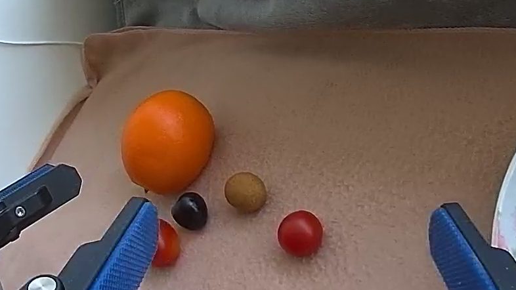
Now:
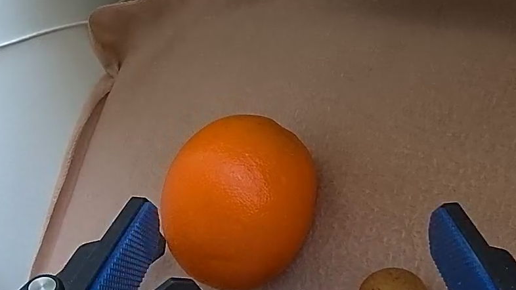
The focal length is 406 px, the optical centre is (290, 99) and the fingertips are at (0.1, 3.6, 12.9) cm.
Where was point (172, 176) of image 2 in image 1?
[126, 126]
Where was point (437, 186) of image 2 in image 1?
[279, 136]
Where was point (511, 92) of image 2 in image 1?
[328, 88]
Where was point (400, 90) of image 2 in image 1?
[267, 89]
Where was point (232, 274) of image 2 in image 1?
[156, 182]
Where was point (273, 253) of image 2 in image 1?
[183, 172]
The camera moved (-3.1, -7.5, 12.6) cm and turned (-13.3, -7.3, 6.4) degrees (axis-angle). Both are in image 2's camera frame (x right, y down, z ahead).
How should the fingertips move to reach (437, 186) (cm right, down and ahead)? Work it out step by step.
Same point in image 1: (279, 136)
Lens distortion: significant, but it mostly cancels in the depth
Without the rotation = (279, 136) rotated by (13.3, 7.3, -6.4) degrees = (330, 39)
Parallax in y = 39 - 186 = -147 px
Pixels from centre = 39 - 99 = -60 px
Depth = (focal length * move down - pixels from centre * move ahead) / parallax = (406 * (-7.5) - (-60) * 12.6) / (-147) = (-3045 - (-756)) / (-147) = -2289 / (-147) = 15.6 cm
Right of the camera: about 6.0 cm
Down from the camera: about 3.6 cm
Offset = (right, down, depth) - fingertips = (6.0, 3.6, 15.6) - (0.1, 3.6, 12.9) = (5.9, 0.0, 2.7) cm
Between the fingers? no
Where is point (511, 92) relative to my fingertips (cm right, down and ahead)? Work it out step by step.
Same point in image 1: (328, 88)
Lens distortion: too large to triangulate
Depth: about 14.6 cm
Right of the camera: about 8.9 cm
Down from the camera: about -0.3 cm
Offset = (right, down, depth) - fingertips = (8.9, -0.3, 14.6) - (0.1, 3.6, 12.9) = (8.8, -3.9, 1.7) cm
Between the fingers? no
